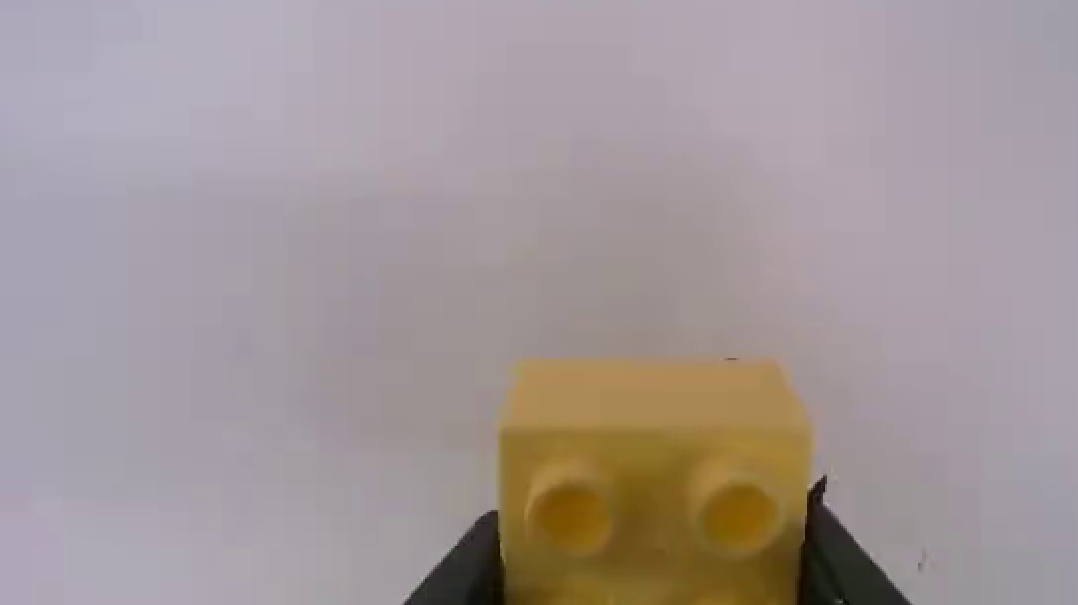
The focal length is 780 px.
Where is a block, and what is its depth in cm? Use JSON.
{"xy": [657, 475], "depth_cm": 7.9}
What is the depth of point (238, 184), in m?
0.158
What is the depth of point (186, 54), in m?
0.156
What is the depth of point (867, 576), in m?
0.071
